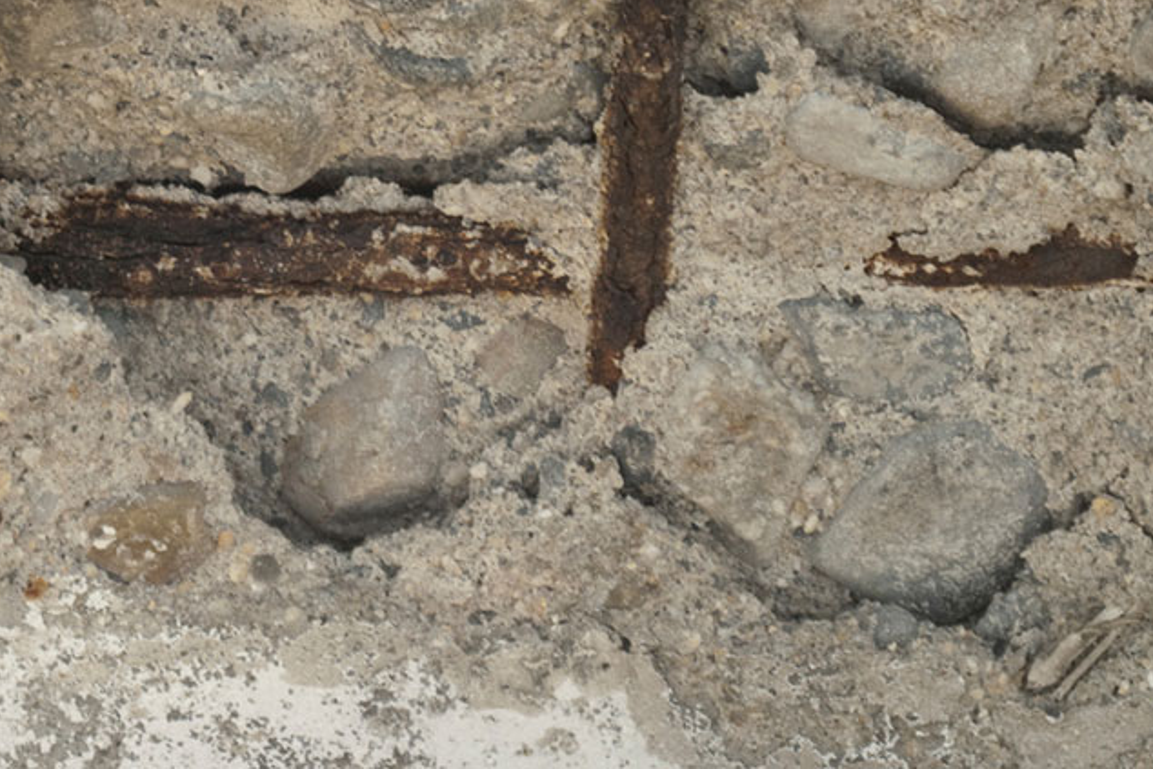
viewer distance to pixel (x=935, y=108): 22 inches
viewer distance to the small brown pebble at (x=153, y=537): 22 inches
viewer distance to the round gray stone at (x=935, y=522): 23 inches
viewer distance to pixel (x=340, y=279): 23 inches
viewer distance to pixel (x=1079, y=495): 23 inches
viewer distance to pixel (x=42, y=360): 22 inches
